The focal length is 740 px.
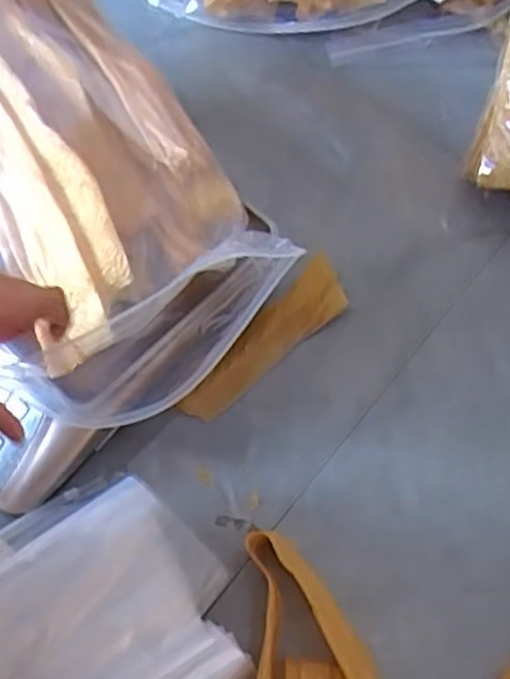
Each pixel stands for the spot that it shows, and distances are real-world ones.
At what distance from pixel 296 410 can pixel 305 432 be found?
0.075 ft

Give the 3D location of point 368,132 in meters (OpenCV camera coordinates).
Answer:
(0.135, -0.248, 0.968)

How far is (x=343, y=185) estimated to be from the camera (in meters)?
1.017

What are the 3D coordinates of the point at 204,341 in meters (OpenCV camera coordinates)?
(-0.041, 0.003, 0.573)

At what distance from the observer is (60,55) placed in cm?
61.2

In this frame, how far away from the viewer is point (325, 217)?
103.3 cm

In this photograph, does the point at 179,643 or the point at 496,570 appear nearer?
the point at 179,643

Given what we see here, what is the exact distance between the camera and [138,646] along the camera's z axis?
0.562 meters

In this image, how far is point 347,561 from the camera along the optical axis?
2.152 feet

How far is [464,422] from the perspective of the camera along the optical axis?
719mm

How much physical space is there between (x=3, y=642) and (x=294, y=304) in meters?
0.406

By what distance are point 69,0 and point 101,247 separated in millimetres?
253

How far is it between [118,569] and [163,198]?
11.55 inches

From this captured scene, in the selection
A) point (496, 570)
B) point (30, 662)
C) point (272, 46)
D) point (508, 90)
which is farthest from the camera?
point (272, 46)

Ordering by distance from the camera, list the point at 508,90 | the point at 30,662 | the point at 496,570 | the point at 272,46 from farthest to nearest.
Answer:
the point at 272,46
the point at 508,90
the point at 496,570
the point at 30,662

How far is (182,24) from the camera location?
87.7 cm

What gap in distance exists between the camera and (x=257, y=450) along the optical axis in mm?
682

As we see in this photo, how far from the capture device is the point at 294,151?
99.1cm

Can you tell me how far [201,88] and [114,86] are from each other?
13.08 inches

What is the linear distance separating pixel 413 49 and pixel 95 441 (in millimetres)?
578

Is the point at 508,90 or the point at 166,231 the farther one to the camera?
the point at 508,90

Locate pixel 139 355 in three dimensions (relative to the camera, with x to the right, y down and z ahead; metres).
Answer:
(-0.094, 0.014, 0.586)
